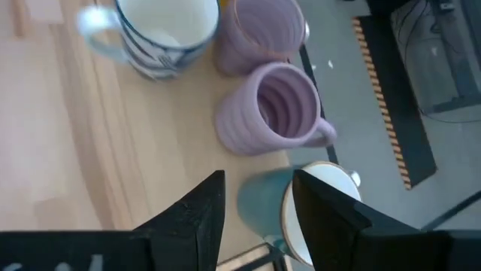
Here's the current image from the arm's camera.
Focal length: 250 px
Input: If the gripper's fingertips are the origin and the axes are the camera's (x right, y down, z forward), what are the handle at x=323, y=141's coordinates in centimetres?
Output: (8.5, -1.3, 16.6)
